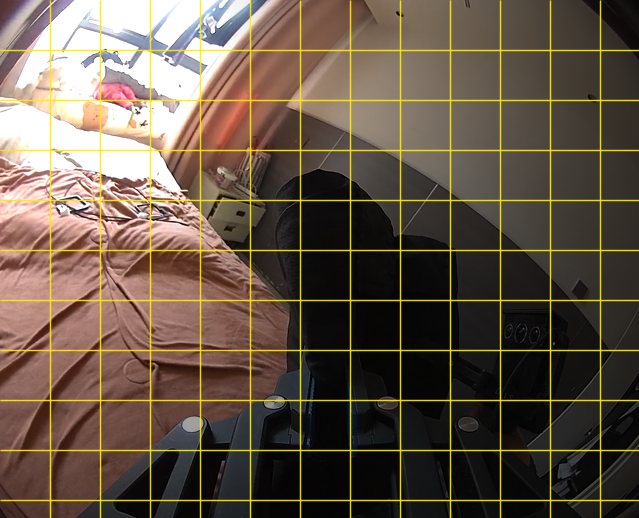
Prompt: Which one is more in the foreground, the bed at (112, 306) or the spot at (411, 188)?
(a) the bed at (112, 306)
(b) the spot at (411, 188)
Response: a

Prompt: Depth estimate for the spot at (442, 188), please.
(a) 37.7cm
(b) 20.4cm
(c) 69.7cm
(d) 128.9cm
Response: d

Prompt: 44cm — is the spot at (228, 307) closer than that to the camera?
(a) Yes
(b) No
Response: b

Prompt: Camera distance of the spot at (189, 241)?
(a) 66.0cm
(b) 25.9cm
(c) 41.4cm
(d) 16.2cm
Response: a

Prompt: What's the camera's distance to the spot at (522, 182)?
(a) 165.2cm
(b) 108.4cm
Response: b

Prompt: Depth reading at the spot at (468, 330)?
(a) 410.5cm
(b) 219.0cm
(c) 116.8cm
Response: c

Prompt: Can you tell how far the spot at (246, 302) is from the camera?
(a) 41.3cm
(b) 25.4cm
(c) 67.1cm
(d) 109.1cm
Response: c

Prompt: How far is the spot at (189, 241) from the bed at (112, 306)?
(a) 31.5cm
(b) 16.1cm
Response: a

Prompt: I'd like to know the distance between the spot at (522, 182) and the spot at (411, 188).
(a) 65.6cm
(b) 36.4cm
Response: a

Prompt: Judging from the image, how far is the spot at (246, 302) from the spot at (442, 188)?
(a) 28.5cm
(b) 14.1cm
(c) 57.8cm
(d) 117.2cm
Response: d

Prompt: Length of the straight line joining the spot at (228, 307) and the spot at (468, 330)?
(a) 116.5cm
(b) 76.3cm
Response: a

